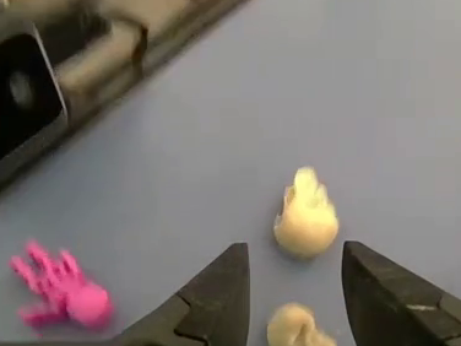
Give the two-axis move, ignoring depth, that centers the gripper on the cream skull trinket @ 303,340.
To aim the arm at the cream skull trinket @ 303,340, jog it 4mm right and 27mm down.
